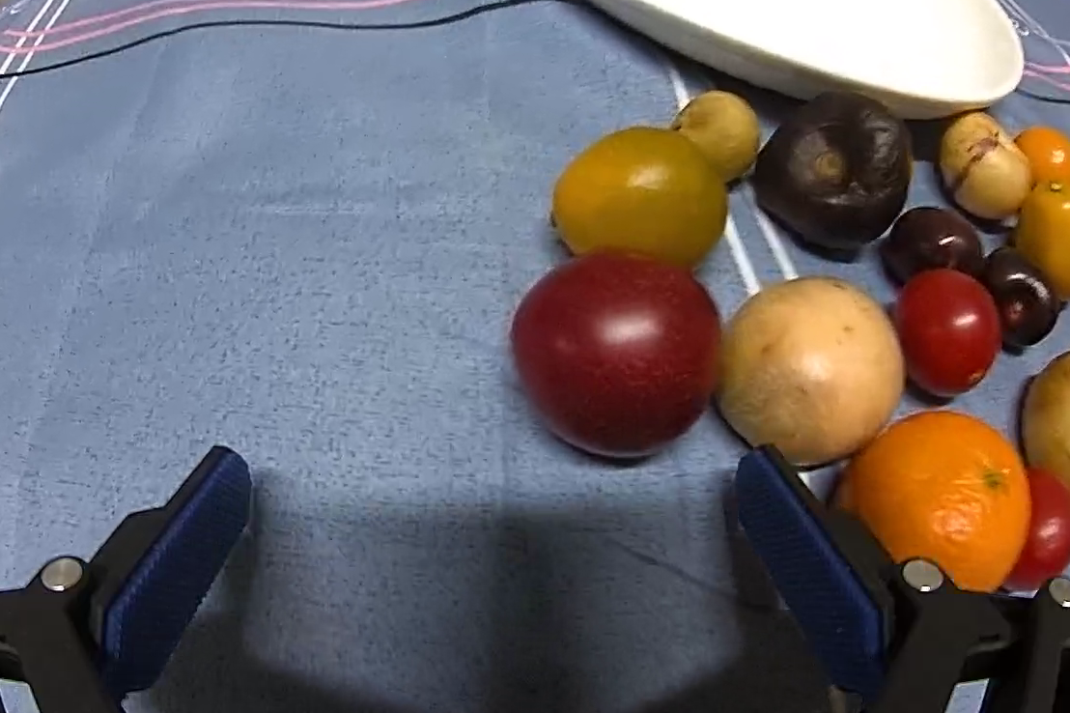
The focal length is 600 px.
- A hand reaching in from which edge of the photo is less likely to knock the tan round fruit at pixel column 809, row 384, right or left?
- Left.
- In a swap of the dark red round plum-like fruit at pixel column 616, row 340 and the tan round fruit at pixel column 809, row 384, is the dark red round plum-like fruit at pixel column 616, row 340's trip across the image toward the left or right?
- Right.
